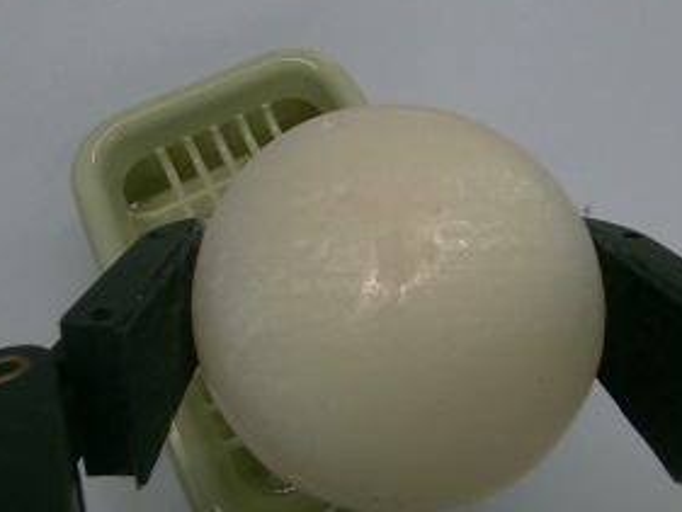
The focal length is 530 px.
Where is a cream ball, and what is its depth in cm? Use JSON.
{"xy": [399, 304], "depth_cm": 7.1}
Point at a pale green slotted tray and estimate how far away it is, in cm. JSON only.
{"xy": [163, 154], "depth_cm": 15.9}
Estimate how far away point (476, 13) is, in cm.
20.9
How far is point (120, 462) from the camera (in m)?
0.069
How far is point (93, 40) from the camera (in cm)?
20.2
